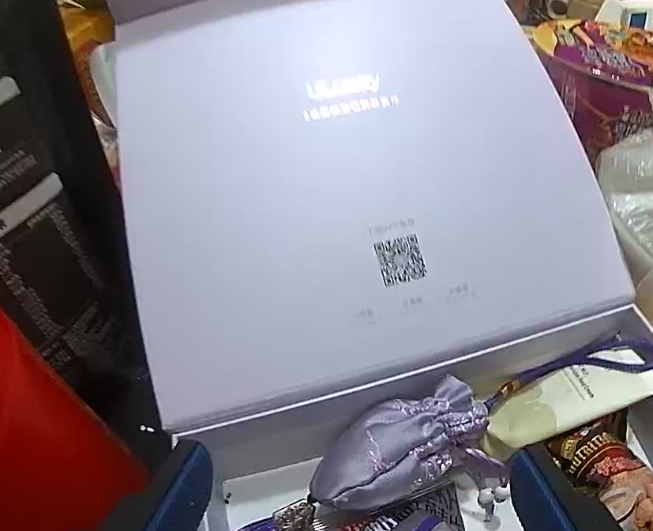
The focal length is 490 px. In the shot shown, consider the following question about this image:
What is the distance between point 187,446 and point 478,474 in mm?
127

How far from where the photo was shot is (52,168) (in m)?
0.184

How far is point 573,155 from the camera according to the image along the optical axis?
21.6 cm

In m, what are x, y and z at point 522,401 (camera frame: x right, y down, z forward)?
(0.086, 0.059, 0.195)

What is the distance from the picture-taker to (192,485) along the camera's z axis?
98 millimetres

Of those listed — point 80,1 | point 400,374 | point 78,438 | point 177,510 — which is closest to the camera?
point 177,510

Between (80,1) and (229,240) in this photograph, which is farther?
(80,1)

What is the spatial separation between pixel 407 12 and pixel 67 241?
0.207 metres

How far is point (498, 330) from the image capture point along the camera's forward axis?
0.193 meters

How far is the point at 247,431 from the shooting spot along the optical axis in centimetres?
18.9

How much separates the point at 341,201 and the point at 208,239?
58 mm

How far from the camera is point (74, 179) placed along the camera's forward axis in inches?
7.66

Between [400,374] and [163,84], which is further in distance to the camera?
[163,84]

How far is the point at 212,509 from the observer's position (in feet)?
0.620

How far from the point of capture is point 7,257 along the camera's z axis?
180mm

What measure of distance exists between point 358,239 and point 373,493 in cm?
10.2

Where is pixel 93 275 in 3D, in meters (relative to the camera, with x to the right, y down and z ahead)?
(-0.114, 0.003, 0.218)

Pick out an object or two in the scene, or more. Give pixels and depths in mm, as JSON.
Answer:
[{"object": "box", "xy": [233, 495], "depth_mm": 212}]
